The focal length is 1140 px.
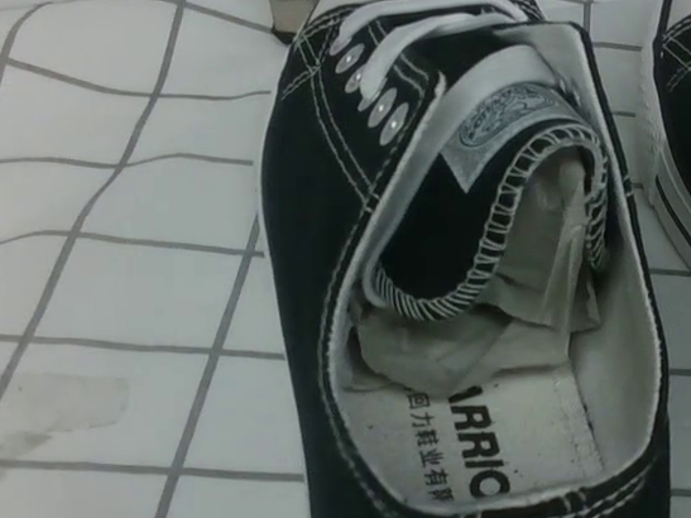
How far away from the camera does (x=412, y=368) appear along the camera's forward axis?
9.72 inches

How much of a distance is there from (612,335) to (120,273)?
0.496 feet

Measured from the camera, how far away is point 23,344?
0.312 metres

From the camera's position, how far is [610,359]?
0.784 feet

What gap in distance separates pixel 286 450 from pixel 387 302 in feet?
0.187

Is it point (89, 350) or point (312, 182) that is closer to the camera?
point (312, 182)

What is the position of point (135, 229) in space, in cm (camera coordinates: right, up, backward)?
(-5.9, 0.8, -34.5)

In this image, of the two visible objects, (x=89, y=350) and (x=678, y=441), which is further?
(x=89, y=350)

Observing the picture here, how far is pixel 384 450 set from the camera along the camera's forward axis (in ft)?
0.792

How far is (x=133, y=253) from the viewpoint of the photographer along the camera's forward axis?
337mm

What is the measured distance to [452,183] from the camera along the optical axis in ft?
0.754

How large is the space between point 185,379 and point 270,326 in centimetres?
2.7

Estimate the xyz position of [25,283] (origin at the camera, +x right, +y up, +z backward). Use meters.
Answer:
(-0.086, -0.007, -0.330)

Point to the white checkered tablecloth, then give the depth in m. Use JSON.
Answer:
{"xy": [24, 404], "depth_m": 0.296}

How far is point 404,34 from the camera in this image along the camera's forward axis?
281 millimetres

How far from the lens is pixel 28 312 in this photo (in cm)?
32.1

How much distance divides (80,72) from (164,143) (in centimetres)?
5.3

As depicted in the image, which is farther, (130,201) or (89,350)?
(130,201)
